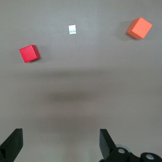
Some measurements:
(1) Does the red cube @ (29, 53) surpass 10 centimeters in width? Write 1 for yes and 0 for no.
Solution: 0
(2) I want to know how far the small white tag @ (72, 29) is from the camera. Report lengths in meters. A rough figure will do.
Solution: Maybe 0.48 meters.
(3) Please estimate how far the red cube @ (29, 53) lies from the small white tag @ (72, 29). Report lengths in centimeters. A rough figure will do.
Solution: Approximately 18 centimeters.
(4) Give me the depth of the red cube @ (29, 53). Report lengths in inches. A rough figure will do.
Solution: I'd say 18 inches.
